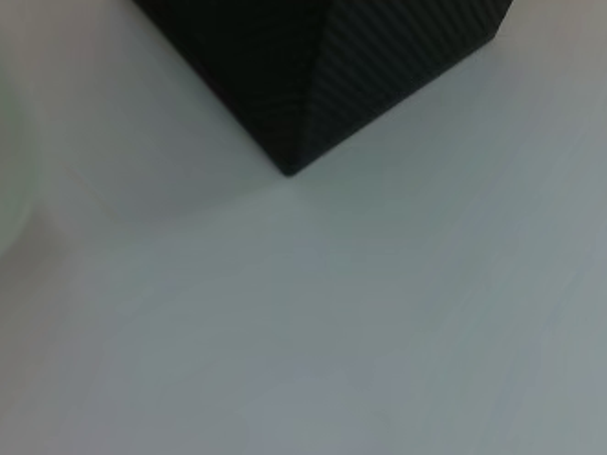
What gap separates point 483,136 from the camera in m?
0.280

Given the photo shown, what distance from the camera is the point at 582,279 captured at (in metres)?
0.267

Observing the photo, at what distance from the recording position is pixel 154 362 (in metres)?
0.248

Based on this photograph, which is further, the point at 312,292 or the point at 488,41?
the point at 488,41

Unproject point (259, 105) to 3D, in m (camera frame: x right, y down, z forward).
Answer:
(-0.010, -0.028, 0.256)

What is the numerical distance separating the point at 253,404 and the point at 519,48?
0.118 meters

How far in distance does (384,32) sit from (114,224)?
0.078 metres

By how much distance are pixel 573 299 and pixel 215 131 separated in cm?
9.4

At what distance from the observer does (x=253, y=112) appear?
0.860 ft

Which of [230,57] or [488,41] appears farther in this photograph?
[488,41]

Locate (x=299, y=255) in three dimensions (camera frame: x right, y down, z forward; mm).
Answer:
(-1, 7, 262)

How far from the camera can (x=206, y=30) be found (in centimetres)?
25.6

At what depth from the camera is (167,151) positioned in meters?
0.269

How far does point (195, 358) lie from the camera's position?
249 mm

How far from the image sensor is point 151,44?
28.0cm

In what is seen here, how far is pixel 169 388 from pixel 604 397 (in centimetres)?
9.8

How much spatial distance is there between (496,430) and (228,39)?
105 millimetres

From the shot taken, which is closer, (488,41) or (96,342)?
(96,342)

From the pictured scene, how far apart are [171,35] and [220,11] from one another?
3.7 cm

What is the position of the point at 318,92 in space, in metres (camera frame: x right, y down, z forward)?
(0.003, -0.029, 0.236)

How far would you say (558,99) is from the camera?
0.287 m
